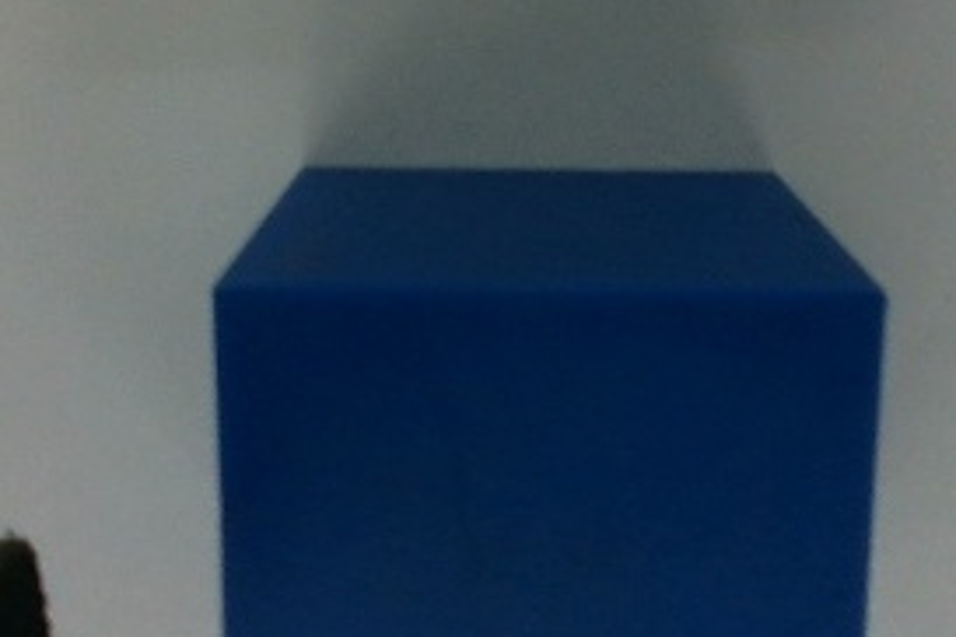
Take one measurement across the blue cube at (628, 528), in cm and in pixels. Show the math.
Physical size ≈ 5.2 cm
Edge pixels: (225, 528), (866, 528)
Apparent size = 866 − 225 = 641 px
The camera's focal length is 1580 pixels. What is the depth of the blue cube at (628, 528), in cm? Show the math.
Depth = focal length × physical size / apparent size = 1580 × 5.2 / 641 = 12.8 cm
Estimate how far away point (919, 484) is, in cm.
17.6
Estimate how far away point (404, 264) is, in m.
0.13
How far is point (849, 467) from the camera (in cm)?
12.8
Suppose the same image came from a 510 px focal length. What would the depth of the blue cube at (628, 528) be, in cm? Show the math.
Depth = focal length × physical size / apparent size = 510 × 5.2 / 641 = 4.1 cm
